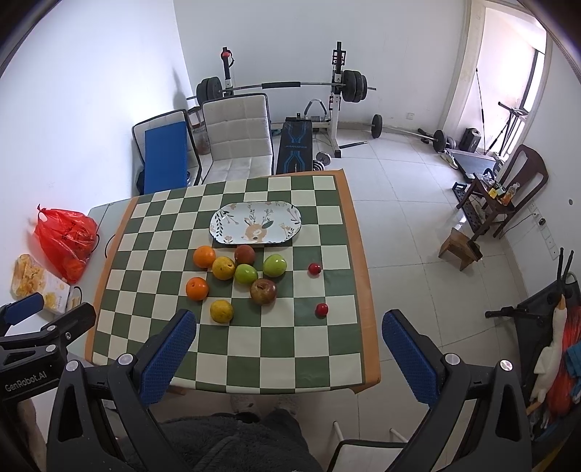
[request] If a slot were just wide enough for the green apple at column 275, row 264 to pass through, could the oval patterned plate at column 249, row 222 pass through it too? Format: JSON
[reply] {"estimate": "no"}
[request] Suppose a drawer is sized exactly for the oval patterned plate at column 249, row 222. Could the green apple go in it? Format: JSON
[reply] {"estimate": "yes"}
